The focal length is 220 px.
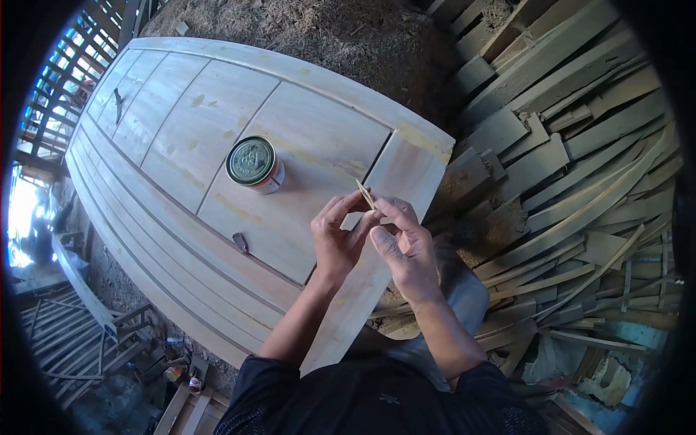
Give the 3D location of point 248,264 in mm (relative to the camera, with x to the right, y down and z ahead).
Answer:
(-251, 99, 498)

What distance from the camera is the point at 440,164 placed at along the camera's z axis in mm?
548

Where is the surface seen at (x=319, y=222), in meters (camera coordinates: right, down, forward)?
(-0.045, -0.002, 0.313)

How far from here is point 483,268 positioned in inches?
40.86

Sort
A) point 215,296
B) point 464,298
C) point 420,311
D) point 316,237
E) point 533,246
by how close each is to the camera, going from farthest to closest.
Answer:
1. point 533,246
2. point 464,298
3. point 215,296
4. point 316,237
5. point 420,311

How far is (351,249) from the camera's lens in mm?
324

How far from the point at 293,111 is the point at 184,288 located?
0.570 meters

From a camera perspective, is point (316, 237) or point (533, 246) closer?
point (316, 237)

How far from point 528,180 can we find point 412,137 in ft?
2.518

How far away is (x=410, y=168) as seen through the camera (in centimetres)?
53.8

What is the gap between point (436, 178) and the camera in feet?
1.789

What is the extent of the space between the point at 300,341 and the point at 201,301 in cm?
34.8

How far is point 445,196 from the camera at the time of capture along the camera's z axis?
965mm

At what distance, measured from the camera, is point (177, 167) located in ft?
1.568

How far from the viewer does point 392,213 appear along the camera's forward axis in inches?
10.75

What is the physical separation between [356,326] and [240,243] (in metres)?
0.355

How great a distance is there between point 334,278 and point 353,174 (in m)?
0.284

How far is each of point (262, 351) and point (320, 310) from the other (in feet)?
0.471

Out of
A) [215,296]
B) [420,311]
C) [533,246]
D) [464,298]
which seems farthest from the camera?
[533,246]

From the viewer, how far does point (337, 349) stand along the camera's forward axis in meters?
0.513

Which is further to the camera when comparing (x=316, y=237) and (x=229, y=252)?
(x=229, y=252)

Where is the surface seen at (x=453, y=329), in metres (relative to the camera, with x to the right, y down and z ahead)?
(0.154, 0.159, 0.285)

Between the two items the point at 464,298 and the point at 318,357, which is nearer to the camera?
the point at 318,357
